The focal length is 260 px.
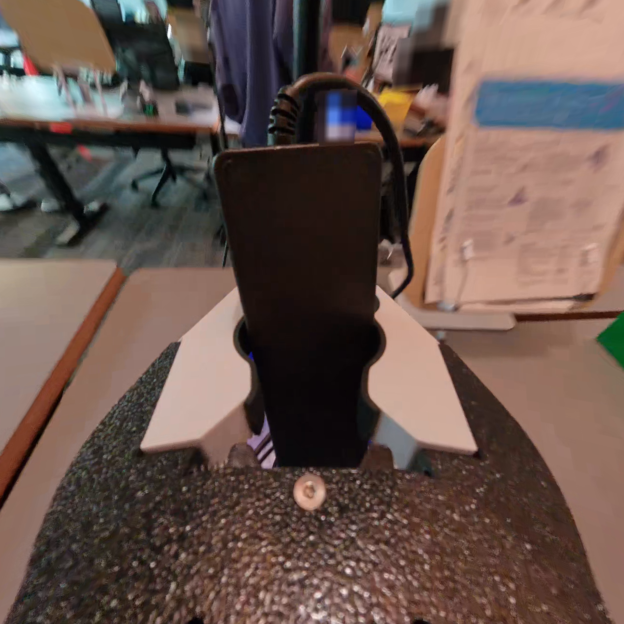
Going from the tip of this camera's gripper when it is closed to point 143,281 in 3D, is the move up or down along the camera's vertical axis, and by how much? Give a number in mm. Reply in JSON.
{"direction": "up", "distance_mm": 46}

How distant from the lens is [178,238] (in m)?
1.87

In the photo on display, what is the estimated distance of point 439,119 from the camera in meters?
1.49

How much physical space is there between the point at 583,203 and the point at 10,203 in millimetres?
3148

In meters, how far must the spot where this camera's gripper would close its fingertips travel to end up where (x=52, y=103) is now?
2.02

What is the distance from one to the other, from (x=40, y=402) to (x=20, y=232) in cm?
232.5

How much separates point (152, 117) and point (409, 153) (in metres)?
1.34

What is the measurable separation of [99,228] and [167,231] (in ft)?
1.58

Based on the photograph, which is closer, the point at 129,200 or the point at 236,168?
the point at 236,168

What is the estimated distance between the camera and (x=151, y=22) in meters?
1.94

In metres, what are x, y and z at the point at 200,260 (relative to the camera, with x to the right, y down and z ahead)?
(-0.733, -0.341, 1.723)

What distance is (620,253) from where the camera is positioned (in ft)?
1.31

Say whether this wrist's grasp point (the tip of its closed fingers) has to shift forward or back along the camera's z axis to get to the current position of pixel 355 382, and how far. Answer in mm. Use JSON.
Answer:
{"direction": "back", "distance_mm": 47}

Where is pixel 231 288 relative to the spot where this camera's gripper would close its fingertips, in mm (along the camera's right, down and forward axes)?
(-164, -34, 380)

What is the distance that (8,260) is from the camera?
503 mm

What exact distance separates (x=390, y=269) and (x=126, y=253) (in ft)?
5.99

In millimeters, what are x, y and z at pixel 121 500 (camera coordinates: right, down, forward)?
(-38, 37, 52)

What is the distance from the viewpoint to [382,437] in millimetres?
70

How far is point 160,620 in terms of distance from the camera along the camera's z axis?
36mm

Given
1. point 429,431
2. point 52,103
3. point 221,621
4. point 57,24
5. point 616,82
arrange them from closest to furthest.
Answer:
1. point 221,621
2. point 429,431
3. point 616,82
4. point 57,24
5. point 52,103

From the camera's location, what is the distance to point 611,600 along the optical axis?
26.6 centimetres

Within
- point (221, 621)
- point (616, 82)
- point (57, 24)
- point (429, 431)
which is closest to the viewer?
point (221, 621)

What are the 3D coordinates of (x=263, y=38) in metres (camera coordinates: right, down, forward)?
(-0.154, -0.865, 0.829)

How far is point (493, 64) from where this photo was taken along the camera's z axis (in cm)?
29.9

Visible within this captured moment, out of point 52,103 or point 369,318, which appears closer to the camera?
point 369,318

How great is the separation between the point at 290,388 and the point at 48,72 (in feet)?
6.19
